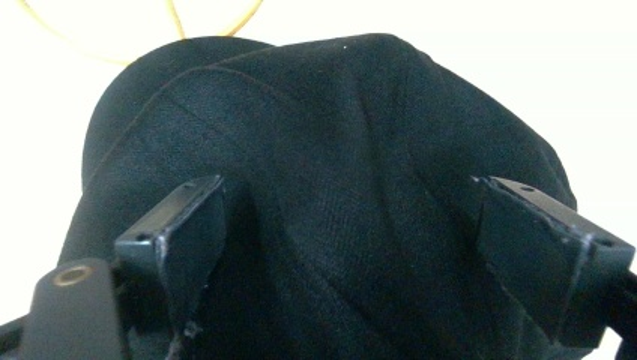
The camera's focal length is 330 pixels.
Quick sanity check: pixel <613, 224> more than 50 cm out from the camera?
No
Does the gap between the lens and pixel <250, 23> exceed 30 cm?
No
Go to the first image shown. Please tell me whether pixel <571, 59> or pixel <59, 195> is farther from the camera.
Pixel <571, 59>
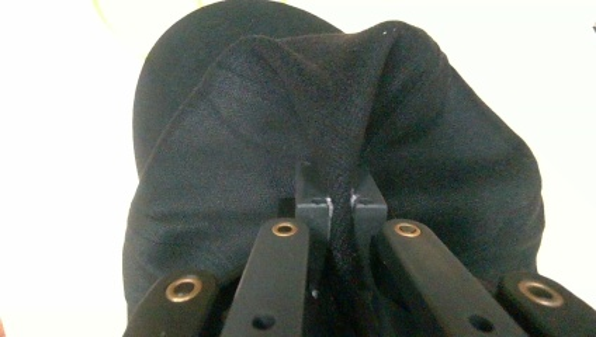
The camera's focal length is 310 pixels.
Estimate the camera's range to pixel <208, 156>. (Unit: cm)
13.2 cm
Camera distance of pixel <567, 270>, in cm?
24.0 cm
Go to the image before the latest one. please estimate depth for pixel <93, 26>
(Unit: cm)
19.2 cm
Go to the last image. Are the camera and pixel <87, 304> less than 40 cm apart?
Yes
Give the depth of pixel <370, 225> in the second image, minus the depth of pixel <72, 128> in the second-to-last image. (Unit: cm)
-10.5 cm
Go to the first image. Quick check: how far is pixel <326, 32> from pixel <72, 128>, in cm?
16.2 cm
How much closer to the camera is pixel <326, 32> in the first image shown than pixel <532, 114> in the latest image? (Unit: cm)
4.7 cm
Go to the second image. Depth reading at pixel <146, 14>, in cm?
24.4 cm
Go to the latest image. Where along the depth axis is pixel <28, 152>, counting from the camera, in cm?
22.9 cm
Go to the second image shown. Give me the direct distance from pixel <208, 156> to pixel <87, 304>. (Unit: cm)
17.6 cm
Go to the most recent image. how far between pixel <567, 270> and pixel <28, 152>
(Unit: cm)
42.7 cm
